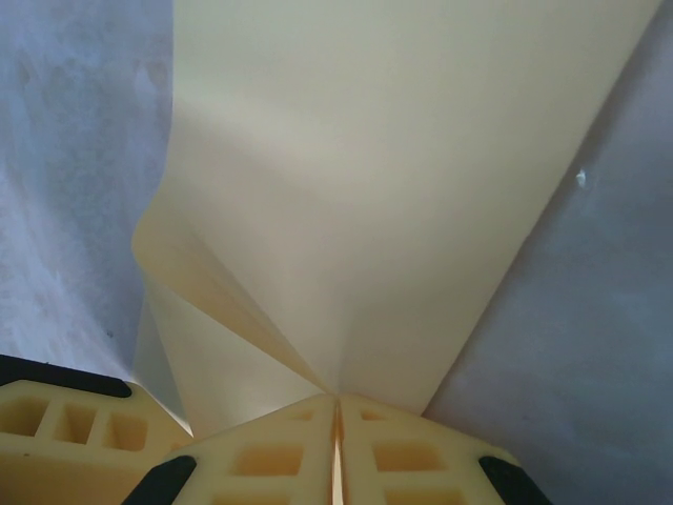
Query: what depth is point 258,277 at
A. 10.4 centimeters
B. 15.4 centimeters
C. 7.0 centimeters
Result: A
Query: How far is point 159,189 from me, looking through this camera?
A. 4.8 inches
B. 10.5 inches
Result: A
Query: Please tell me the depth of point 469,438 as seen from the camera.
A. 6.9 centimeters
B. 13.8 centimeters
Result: A
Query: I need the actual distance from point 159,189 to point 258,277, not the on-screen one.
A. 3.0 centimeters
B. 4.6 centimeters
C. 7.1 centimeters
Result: B
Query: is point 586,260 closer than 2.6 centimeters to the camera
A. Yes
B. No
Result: B
